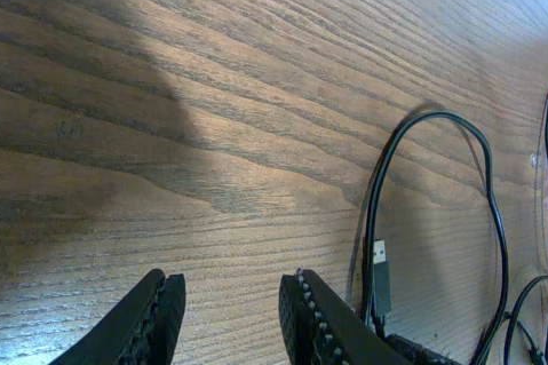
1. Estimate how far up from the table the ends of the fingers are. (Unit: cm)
I'd estimate 4.3 cm.
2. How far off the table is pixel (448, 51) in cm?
It's 0.0 cm up.
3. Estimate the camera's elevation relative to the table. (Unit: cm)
The camera is at 12.1 cm.
